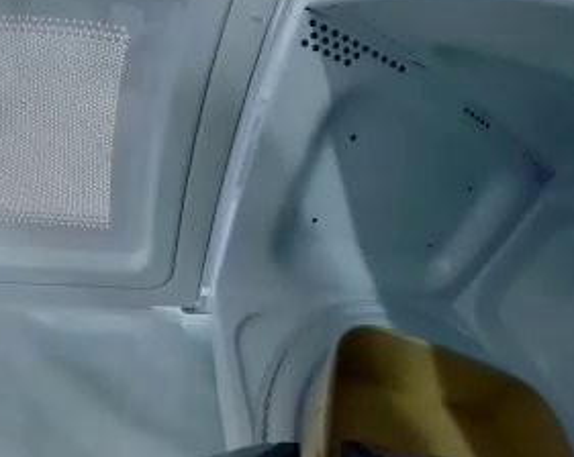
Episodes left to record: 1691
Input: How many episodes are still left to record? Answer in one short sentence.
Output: There are 1691 episodes left to record.
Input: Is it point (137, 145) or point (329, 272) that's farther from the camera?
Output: point (329, 272)
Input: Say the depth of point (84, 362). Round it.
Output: 18 centimeters
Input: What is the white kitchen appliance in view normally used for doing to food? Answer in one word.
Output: Heating
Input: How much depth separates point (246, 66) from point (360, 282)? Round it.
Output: 11 centimeters
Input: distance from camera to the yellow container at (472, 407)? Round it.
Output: 14 centimeters
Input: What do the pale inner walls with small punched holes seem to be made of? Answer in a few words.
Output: Painted metal
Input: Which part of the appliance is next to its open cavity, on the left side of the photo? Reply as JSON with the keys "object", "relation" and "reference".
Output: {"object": "door", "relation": "next to", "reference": "open cavity"}
